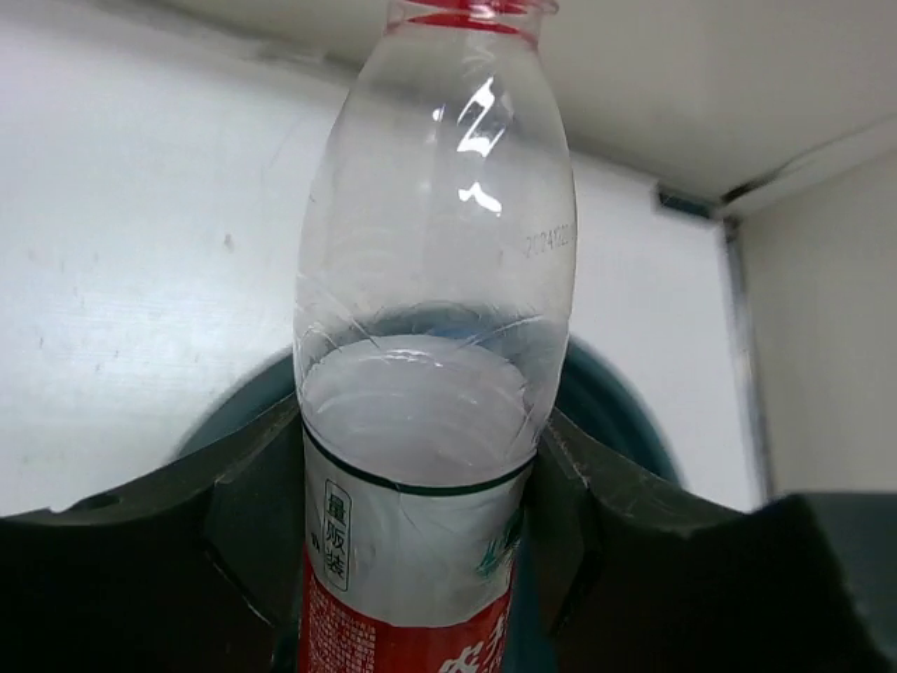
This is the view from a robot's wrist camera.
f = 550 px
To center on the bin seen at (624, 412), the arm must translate right.
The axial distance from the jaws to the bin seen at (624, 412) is 40 millimeters.
